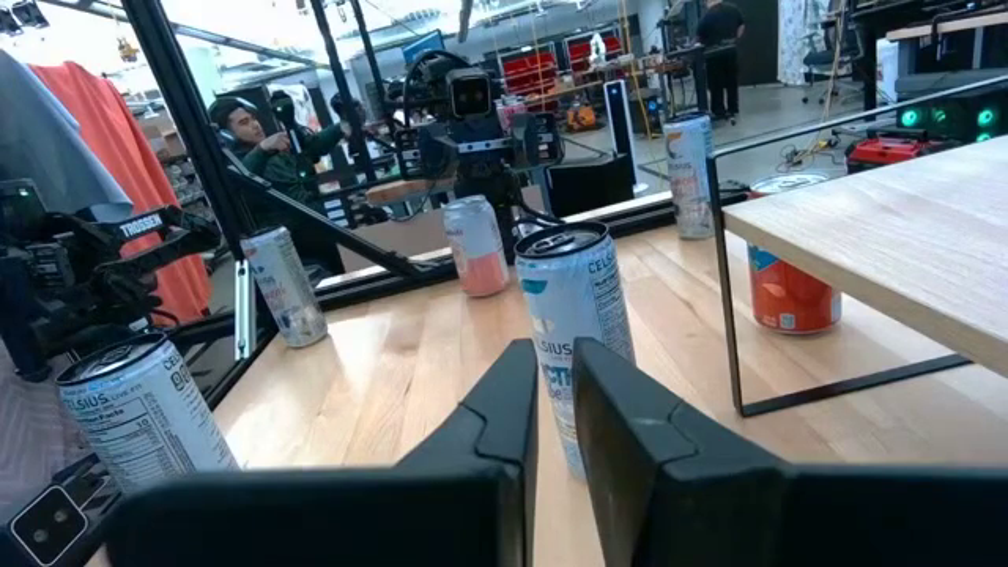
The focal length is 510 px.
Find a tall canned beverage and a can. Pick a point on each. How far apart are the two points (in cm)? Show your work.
Tall canned beverage: at (687, 131), depth ≈ 62.1 cm
Can: at (131, 396), depth ≈ 27.6 cm
Difference in the image plane ≈ 49.2 cm
Depth difference = 62.1 − 27.6 = 34.5 cm
Distance = √(difference in the image plane² + depth difference²) = √(49.2² + 34.5²) = 60.1 cm
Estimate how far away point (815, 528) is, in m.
0.035
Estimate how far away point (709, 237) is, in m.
0.665
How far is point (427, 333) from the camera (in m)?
0.608
